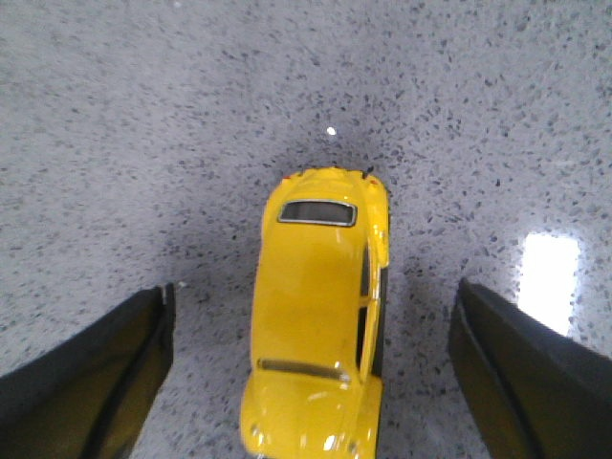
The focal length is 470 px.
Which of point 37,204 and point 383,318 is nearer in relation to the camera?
point 383,318

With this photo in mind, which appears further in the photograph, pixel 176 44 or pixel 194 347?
pixel 176 44

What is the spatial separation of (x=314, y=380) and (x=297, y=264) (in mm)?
36

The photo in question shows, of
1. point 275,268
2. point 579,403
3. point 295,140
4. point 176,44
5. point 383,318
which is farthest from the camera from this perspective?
point 176,44

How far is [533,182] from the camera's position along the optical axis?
6.76 inches

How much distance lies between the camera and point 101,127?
8.60 inches

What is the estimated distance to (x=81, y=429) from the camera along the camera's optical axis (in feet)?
0.247

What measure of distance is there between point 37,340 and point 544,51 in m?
0.241

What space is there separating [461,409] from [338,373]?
53 millimetres

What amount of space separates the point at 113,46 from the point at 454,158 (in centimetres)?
16.5

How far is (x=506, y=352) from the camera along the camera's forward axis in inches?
3.47

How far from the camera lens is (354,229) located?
15.2 cm

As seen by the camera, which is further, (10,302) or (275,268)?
(10,302)

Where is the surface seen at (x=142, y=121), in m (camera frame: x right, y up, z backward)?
(-0.075, 0.039, -0.214)

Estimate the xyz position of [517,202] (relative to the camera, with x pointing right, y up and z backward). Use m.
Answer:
(0.077, 0.002, -0.172)

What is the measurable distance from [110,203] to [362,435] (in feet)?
0.469

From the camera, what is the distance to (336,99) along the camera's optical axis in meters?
0.194

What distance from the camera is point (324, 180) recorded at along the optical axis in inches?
6.51

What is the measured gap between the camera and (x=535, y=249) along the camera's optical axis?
0.551ft

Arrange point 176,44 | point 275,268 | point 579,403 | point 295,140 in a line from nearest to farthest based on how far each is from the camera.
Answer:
point 579,403, point 275,268, point 295,140, point 176,44

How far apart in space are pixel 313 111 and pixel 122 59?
0.319ft

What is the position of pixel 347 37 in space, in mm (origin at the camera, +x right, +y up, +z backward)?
(17, 71, -197)

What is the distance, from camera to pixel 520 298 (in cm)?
16.7
